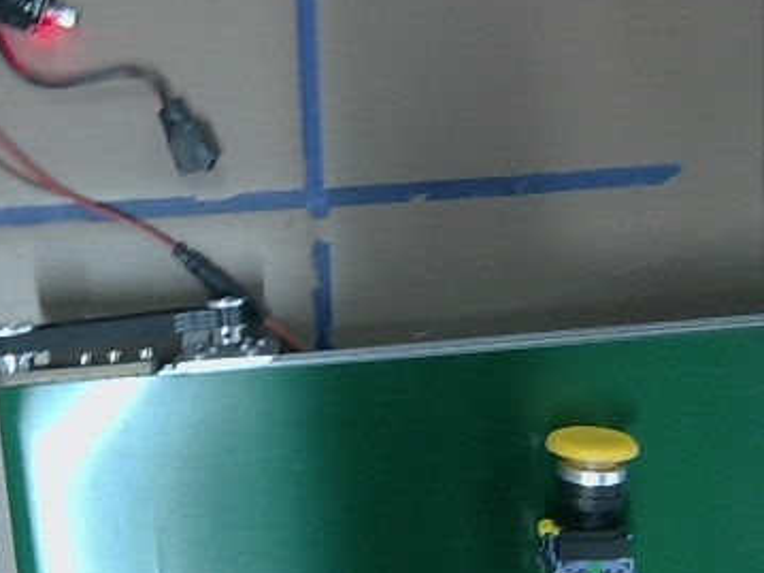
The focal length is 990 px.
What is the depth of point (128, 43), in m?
0.504
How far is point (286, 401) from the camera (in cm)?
45.4
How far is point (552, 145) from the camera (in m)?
0.504
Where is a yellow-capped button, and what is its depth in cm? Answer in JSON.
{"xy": [582, 446], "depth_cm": 43.8}
